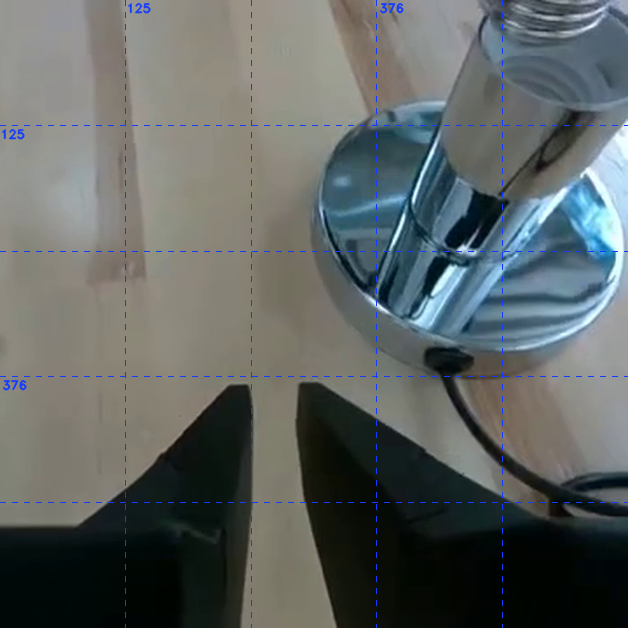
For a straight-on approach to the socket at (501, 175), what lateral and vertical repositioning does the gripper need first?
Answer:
right 5.4 cm, up 3.8 cm
